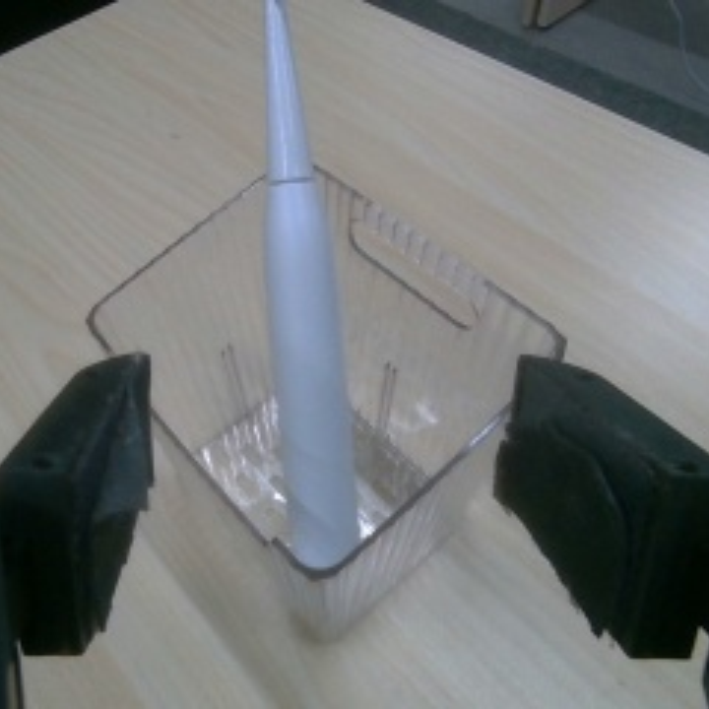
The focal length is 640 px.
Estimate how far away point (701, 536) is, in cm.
6.8
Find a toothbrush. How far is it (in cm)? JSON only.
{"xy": [305, 341], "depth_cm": 20.7}
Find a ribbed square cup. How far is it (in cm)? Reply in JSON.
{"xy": [444, 355], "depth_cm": 21.1}
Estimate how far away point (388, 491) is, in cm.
26.5
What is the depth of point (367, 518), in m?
0.259
